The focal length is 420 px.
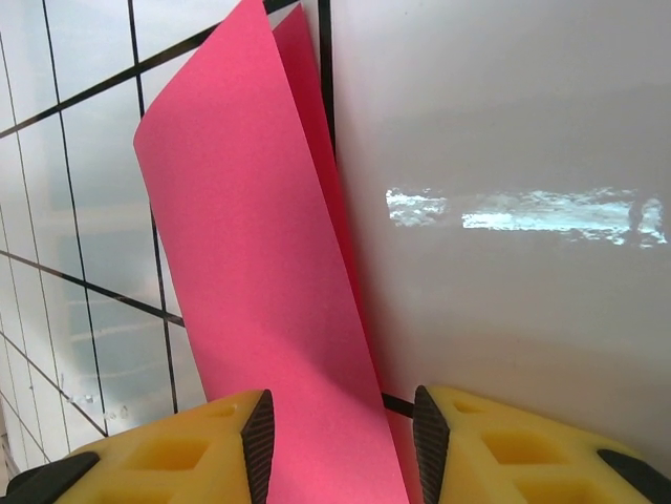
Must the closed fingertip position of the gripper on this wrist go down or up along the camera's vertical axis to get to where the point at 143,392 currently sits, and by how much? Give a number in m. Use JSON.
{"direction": "down", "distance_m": 0.034}

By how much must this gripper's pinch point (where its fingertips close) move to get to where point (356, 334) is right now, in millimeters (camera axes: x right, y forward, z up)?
(3, 8, 15)

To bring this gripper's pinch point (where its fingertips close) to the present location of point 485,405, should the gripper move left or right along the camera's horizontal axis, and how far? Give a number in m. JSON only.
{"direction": "right", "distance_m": 0.026}

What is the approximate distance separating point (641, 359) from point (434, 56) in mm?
65

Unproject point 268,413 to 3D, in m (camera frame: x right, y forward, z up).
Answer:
(-0.015, 0.092, -0.035)

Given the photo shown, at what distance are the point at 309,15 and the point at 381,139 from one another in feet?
0.122

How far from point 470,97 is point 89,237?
21.9 cm

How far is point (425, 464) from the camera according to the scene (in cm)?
8.6

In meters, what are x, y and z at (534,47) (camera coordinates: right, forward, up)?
(0.033, 0.069, 0.035)

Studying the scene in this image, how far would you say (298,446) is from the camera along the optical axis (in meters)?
0.128

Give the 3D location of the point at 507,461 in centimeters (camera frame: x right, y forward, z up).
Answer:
(3.0, 7.1, -3.5)

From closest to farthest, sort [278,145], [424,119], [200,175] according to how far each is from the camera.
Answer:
1. [424,119]
2. [278,145]
3. [200,175]

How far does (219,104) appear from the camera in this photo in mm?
123

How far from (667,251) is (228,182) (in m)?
0.108

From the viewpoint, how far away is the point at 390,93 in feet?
0.290

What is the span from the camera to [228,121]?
4.79 inches

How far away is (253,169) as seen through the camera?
118 mm

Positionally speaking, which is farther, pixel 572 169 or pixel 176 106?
pixel 176 106

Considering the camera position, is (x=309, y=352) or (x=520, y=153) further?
(x=309, y=352)

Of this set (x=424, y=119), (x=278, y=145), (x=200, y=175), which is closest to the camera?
(x=424, y=119)

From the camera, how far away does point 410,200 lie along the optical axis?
8.9 cm

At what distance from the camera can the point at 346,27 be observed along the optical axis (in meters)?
0.093

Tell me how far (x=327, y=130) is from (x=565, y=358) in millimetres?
70

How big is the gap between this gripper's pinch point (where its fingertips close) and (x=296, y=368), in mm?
32

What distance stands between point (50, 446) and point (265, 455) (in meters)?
0.410

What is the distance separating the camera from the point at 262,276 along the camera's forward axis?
0.410ft

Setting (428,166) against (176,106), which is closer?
(428,166)
